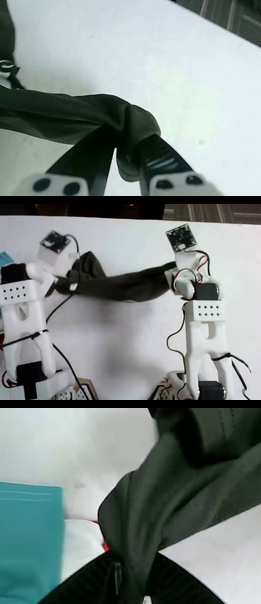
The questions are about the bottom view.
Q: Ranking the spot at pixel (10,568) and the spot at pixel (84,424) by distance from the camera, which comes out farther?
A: spot at pixel (84,424)
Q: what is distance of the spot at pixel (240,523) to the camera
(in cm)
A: 23.6
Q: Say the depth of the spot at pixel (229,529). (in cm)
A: 23.9
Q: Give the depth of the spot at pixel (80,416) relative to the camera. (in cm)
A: 26.3
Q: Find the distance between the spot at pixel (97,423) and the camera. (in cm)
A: 25.9
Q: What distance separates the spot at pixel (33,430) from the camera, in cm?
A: 27.7
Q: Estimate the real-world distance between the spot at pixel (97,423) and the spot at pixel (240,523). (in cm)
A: 13.8
